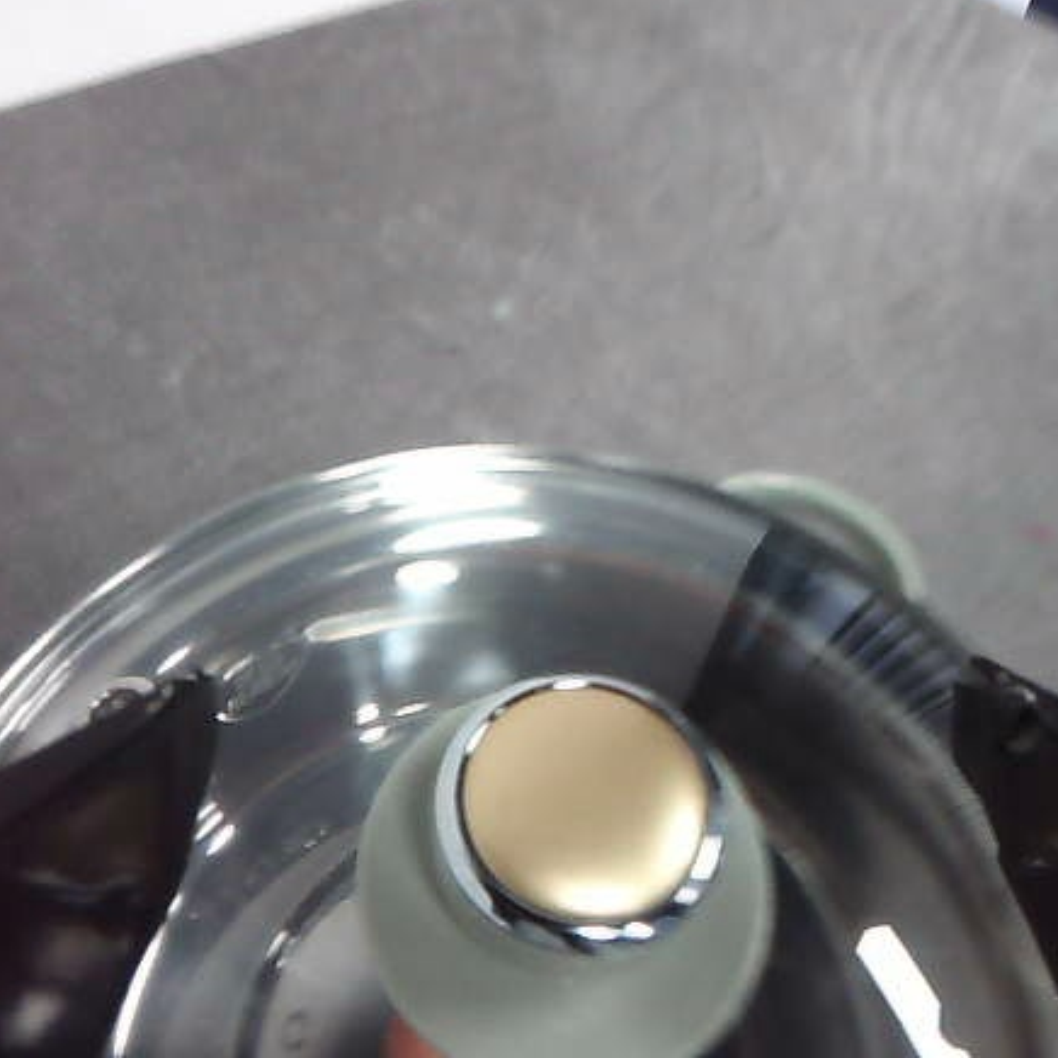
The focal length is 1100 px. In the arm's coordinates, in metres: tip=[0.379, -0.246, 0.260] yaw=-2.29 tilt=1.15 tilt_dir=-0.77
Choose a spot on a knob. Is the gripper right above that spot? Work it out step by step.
Knob: pixel (578, 804)
Going straight down, the gripper lands at: (558, 877)
Offset right in the image: about 0.003 m
Offset up in the image: about 0.012 m
Image right, in the arm's axes = (cos(yaw), sin(yaw)) = (cos(-2.29), sin(-2.29)) = (-0.659, -0.752)
Image up, in the arm's axes = (-sin(yaw), cos(yaw)) = (0.752, -0.659)
Move = offset right * image right + offset up * image up = 0.003 * (-0.659, -0.752) + 0.012 * (0.752, -0.659) = (0.007, -0.010) m
Goal = tip + move = (0.379, -0.246) + (0.007, -0.010) = (0.386, -0.256) m
Distance to move = sqrt(0.007^2 + (-0.010)^2) = 0.012 m
Lined up (within 0.02 m)? 0.012 < 0.02, so yes
